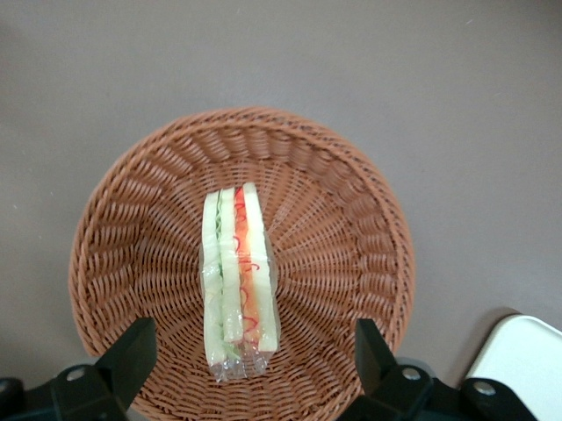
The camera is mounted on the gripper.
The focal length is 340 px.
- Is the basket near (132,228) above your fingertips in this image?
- Yes.
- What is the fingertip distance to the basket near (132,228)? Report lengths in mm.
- The basket near (132,228) is 200 millimetres away.
